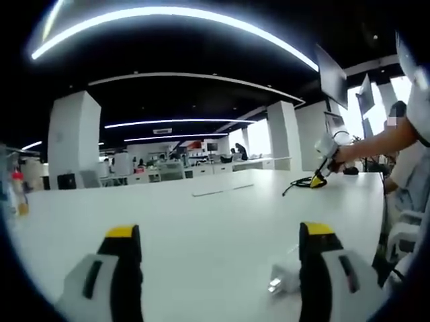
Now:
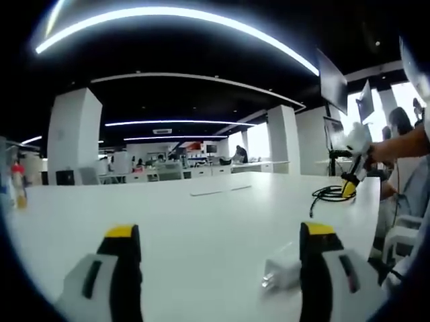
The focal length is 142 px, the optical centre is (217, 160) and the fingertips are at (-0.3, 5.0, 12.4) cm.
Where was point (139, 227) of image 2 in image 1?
[140, 227]
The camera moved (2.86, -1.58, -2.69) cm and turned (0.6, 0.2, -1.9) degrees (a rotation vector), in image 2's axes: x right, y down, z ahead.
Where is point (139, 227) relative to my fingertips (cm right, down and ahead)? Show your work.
Same point in image 1: (140, 227)
Lens distortion: too large to triangulate
Estimated depth ~ 26.3 cm
Right of the camera ~ -18.0 cm
Down from the camera ~ 15.4 cm
Offset = (right, down, depth) - fingertips = (-18.0, 15.4, 26.3) - (-0.3, 5.0, 12.4) = (-17.7, 10.4, 13.9) cm
Would the fingertips close on that exact spot? no
